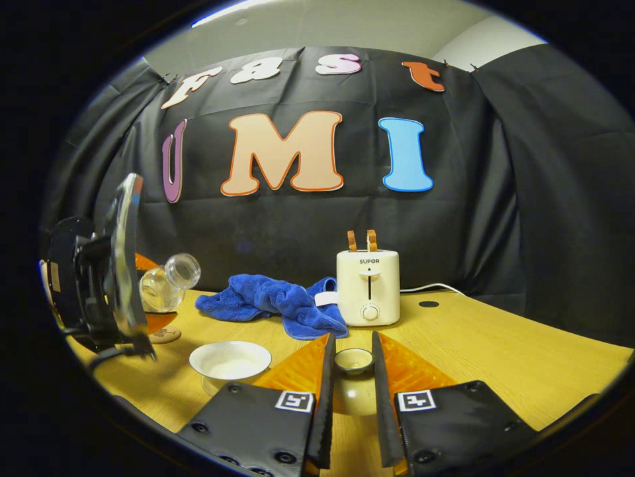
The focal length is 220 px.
**If you measured straight from the spot at 211,324 to the spot at 326,203 with a ruler, what would you get, in meters?**
0.489m

**If you measured straight from the spot at 456,119 to the spot at 495,267 with a ruler, what would you get, in meters?**
0.652m

**If you measured straight from the spot at 374,159 to the spot at 409,191 with a ruler, what would you get, in meters?**
0.161m

**How much distance separates the camera from the spot at 366,228, in meters?**
0.632m

**How far away does the spot at 409,191 sit from the point where this was shot, in meters?**
0.604m

**For this image, determine the depth of the spot at 211,324. In meters, please.**
0.412m

**How far into the scene is the spot at 495,267, counting from the camera, in meters?**
0.515m

**Looking at this photo, what's the depth of the spot at 326,203, in meters?**
0.634m

